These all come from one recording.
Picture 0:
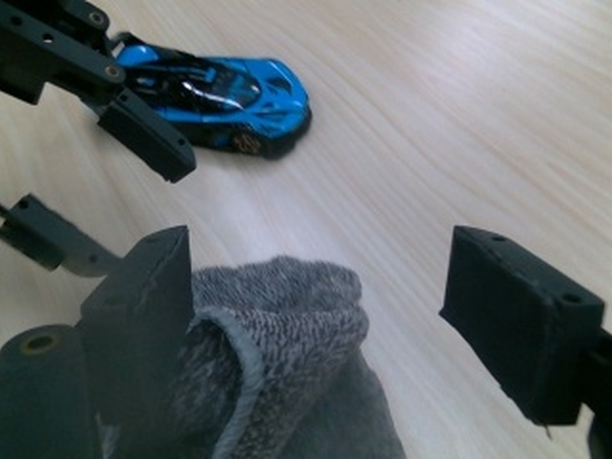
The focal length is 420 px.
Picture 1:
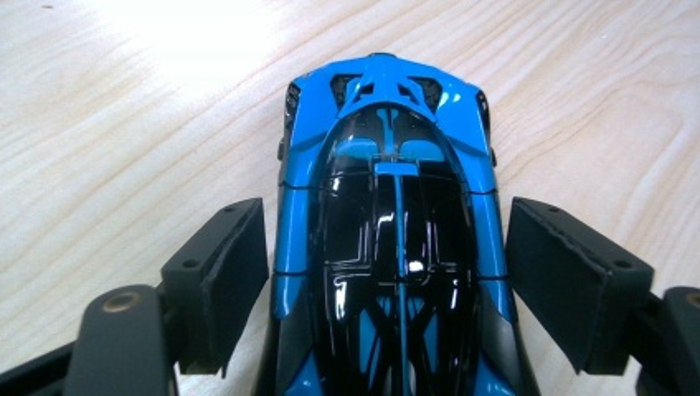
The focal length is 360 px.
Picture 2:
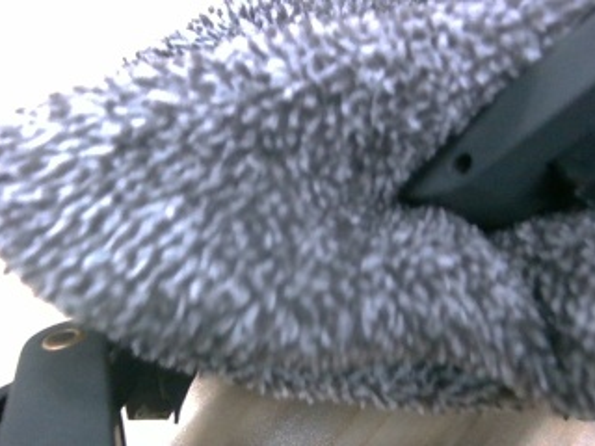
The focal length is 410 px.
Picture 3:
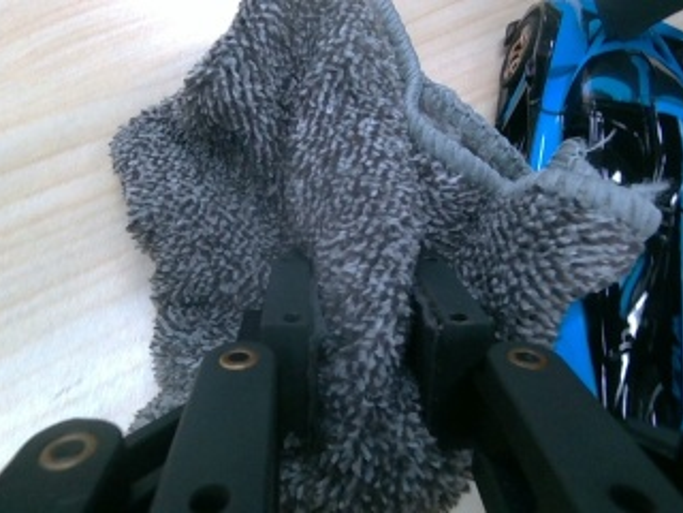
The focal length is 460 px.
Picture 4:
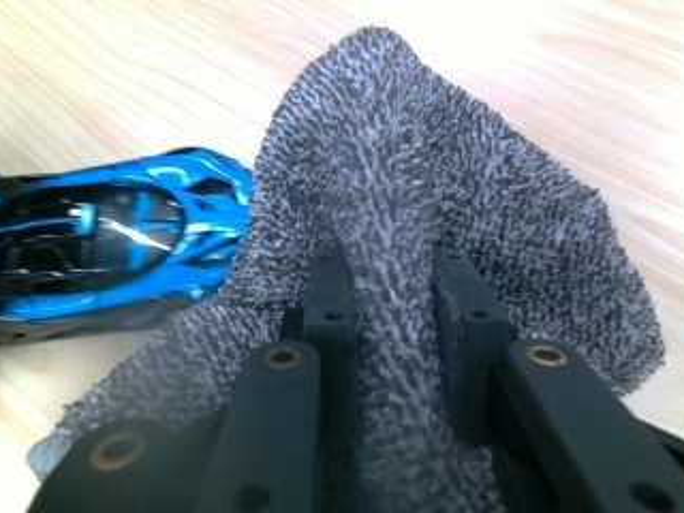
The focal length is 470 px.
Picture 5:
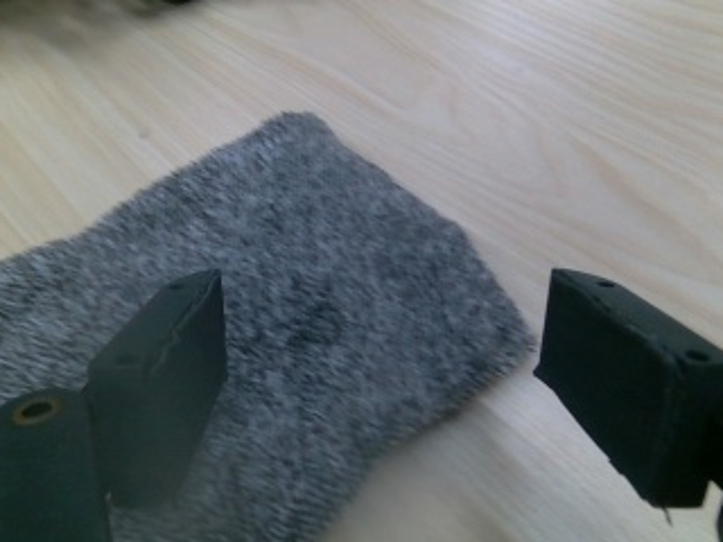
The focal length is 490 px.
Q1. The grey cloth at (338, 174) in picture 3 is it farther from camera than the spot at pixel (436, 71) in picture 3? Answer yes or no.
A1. no

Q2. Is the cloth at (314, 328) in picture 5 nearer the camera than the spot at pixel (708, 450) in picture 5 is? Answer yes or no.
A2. no

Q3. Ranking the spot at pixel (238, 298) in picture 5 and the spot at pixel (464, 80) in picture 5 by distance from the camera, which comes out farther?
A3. spot at pixel (464, 80) in picture 5

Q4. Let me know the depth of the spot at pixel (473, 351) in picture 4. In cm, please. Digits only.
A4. 6.8

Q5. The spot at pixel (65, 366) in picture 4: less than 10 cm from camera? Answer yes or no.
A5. no

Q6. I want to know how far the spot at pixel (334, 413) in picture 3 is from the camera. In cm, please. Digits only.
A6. 7.7

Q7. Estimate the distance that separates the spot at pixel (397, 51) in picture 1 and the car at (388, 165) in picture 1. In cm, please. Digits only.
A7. 9.7

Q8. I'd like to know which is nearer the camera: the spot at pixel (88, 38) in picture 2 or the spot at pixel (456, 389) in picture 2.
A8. spot at pixel (456, 389) in picture 2

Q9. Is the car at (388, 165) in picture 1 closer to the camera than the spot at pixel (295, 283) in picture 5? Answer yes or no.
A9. yes

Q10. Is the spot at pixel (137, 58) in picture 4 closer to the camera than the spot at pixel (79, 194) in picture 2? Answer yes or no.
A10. no

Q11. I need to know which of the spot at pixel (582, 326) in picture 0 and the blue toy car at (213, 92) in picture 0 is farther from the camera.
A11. blue toy car at (213, 92) in picture 0

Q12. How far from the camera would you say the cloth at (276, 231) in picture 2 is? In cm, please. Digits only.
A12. 4.6

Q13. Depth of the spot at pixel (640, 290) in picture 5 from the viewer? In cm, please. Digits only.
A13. 15.7

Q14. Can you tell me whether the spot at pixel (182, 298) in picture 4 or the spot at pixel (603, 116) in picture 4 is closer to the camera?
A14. spot at pixel (182, 298) in picture 4

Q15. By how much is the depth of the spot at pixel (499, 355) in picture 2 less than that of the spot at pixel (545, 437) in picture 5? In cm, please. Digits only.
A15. 9.0

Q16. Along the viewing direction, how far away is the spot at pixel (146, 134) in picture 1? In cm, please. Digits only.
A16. 13.6

